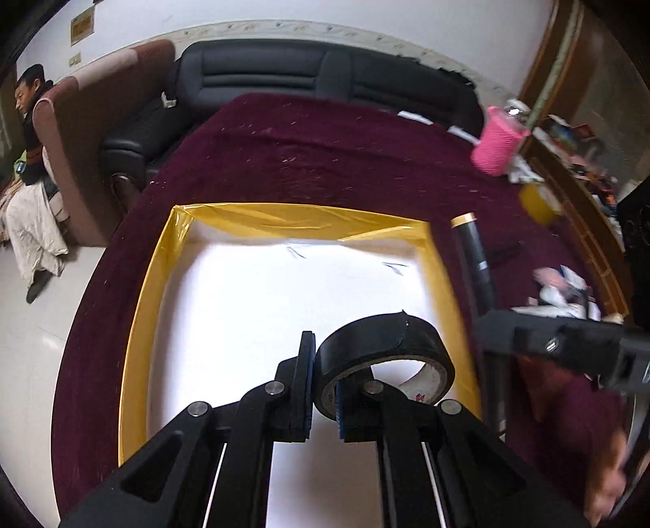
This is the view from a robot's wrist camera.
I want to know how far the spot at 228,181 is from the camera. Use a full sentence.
The spot at 228,181 lies at roughly 10.2 inches from the camera.
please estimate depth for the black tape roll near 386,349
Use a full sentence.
The photo places the black tape roll near 386,349 at a depth of 3.1 inches.
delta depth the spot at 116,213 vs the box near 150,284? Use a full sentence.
Relative to the box near 150,284, the spot at 116,213 is further back by 32.4 inches.
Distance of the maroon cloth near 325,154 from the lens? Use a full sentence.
The photo places the maroon cloth near 325,154 at a depth of 12.9 inches.
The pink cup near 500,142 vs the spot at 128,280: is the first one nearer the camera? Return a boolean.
False
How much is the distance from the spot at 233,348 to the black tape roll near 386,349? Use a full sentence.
The actual distance between the spot at 233,348 and the black tape roll near 386,349 is close to 4.9 inches.
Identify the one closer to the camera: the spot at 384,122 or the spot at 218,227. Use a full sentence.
When the spot at 384,122 and the spot at 218,227 are compared by distance to the camera, the closer is the spot at 218,227.
